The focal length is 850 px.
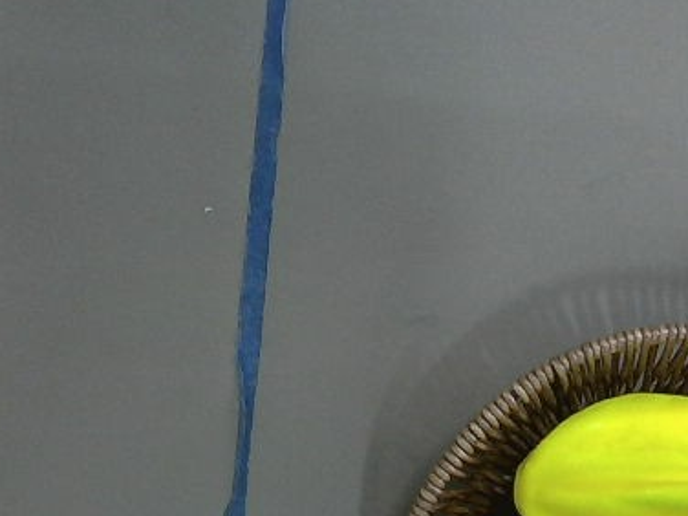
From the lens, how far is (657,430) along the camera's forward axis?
30.0 cm

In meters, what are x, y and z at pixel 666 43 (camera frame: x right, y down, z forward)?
(0.135, -0.090, 0.353)

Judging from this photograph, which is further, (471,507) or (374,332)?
(374,332)

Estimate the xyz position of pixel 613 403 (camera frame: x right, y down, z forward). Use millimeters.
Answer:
(99, 53, 310)

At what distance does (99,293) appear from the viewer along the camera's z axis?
1.126 ft

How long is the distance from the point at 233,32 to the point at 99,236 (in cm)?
9.9

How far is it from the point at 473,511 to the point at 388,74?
6.99 inches

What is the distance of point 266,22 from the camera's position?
34.4 cm

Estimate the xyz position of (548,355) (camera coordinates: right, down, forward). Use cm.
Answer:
(8.5, 4.1, 35.3)

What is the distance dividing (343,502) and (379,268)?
3.85 inches

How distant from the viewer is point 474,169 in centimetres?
35.0

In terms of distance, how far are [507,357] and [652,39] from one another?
14.6 centimetres

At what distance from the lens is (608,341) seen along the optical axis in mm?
308

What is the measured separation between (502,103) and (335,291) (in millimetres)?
104

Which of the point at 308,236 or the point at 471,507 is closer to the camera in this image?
the point at 471,507

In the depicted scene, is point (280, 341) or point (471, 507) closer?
point (471, 507)

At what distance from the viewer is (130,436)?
34.5cm

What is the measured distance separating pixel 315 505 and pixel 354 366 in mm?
59

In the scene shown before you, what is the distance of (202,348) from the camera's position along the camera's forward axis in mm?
346

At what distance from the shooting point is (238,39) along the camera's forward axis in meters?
0.34

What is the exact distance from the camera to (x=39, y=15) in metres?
0.34
